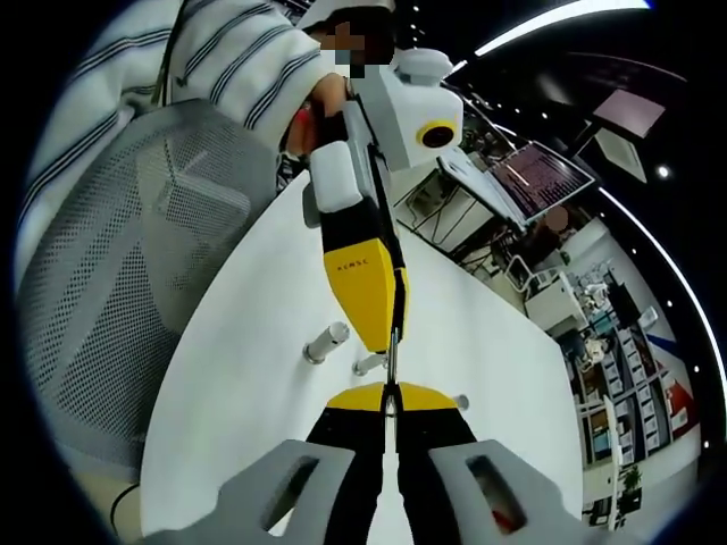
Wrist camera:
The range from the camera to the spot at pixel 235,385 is 17.4 centimeters.
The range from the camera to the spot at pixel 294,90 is 11.6 centimeters.
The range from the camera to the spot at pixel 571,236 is 425.3 centimeters.
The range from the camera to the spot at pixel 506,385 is 41.8 centimeters.
